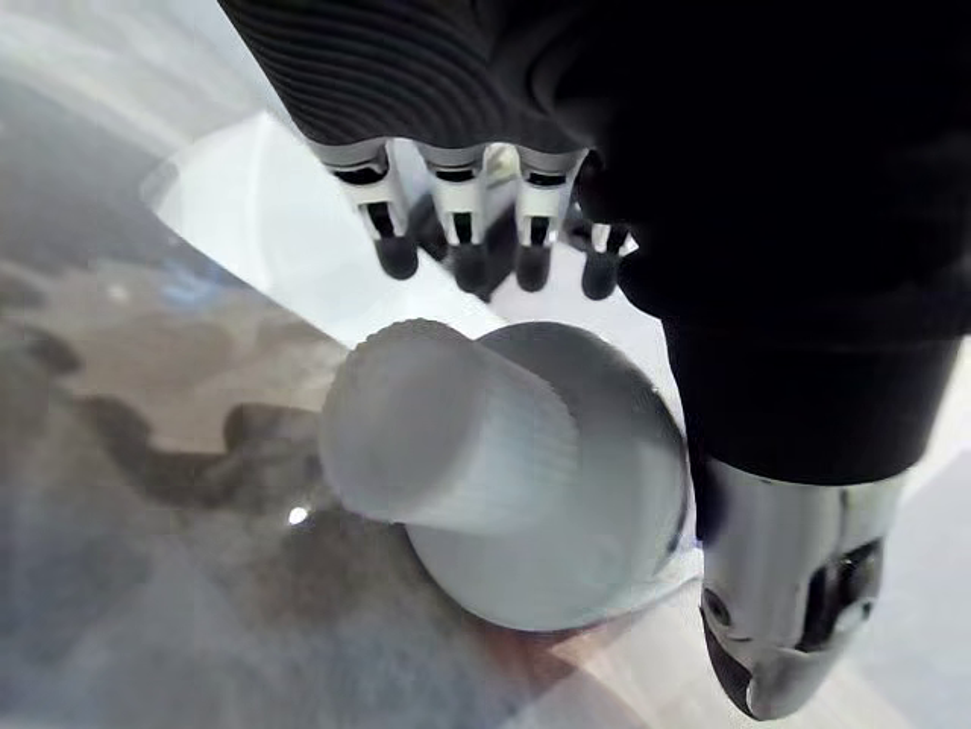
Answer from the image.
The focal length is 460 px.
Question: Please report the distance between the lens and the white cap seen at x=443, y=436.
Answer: About 5.4 cm from the camera.

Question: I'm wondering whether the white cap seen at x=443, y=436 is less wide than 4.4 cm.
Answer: Yes

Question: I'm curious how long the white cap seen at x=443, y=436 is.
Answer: It comes to about 3.5 cm.

